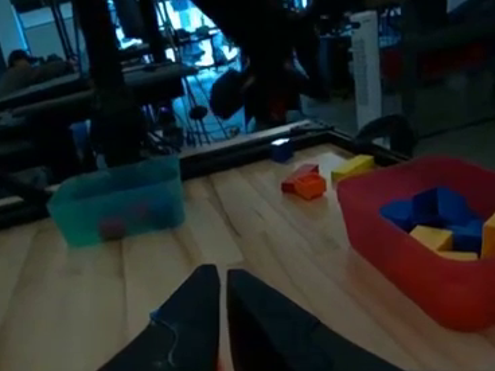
From the camera's view, which side of the yellow block near (x=441, y=235), left or right, is nearer to the gripper? left
In normalised coordinates running from -1 at the left edge to +1 at the right edge, is the yellow block near (x=441, y=235)'s horizontal coordinate negative or positive? positive
To remove the red bin near (x=483, y=293) from the shot by discarding one half, left or right, which half goes? right
